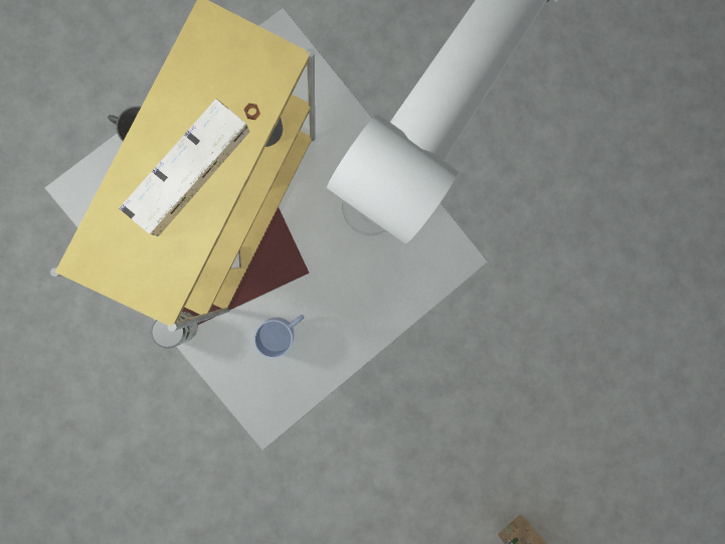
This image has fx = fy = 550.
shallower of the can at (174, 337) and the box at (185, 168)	box
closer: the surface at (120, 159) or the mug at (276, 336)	surface at (120, 159)
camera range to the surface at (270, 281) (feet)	4.0
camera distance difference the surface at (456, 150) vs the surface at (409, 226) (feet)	4.4
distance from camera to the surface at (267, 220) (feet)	3.9
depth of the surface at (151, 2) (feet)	6.0
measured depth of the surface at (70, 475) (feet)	5.8
